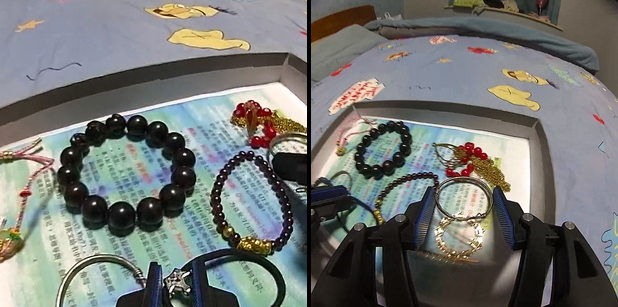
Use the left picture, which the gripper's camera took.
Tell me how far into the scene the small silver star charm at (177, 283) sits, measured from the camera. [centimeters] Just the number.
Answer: 11.8
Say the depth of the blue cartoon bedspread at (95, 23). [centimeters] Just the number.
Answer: 36.9
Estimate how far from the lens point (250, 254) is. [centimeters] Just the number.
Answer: 13.2
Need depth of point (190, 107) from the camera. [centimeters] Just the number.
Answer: 21.8
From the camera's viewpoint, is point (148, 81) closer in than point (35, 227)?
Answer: No
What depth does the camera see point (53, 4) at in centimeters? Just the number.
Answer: 46.8
